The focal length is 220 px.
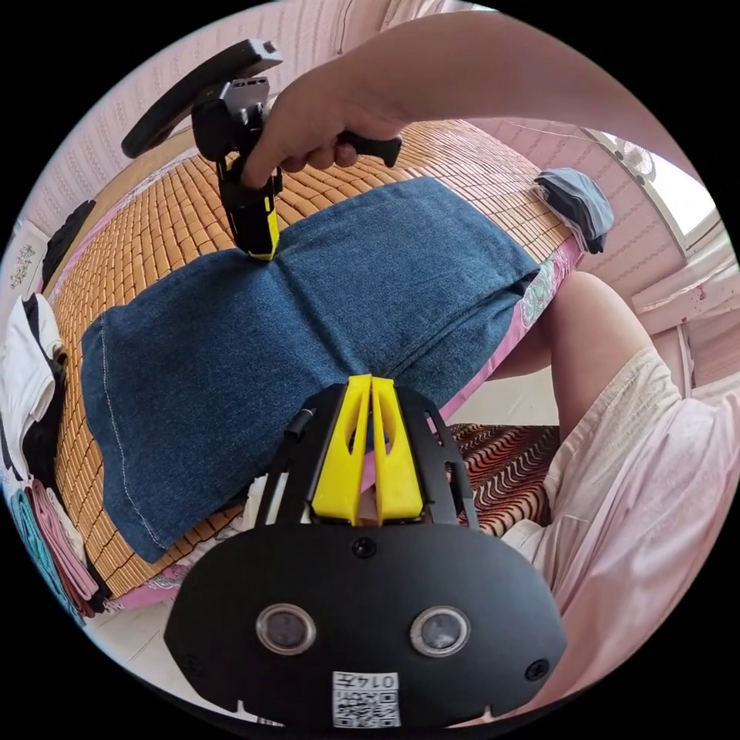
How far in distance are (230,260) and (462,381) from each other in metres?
0.30

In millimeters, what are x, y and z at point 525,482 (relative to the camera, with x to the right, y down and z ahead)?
(235, 160, 262)

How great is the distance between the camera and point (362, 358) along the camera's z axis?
0.20 meters

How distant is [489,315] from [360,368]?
17.6cm

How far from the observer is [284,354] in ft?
0.62

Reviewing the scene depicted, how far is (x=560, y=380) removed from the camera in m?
0.30

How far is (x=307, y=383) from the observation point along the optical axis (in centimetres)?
18.8

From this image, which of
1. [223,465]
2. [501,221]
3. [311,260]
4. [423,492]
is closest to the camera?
[423,492]

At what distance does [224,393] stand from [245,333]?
0.06 meters

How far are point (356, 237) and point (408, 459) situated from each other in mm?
258

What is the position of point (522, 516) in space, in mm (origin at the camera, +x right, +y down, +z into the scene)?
(208, 191, 223)

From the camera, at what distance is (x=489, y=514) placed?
245mm

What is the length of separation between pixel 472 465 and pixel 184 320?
514 mm

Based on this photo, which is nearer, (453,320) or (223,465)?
(223,465)

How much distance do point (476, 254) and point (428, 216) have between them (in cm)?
8.9

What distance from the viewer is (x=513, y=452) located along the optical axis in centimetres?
35.0

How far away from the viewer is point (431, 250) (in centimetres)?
24.3

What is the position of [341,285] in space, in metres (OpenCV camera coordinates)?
(-0.033, -0.096, 0.214)

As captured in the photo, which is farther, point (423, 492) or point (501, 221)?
point (501, 221)

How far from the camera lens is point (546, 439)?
1.048 feet

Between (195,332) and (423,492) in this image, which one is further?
(195,332)

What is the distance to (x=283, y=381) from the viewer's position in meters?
0.18

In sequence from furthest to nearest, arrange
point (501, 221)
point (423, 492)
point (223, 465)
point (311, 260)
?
point (501, 221) → point (311, 260) → point (223, 465) → point (423, 492)
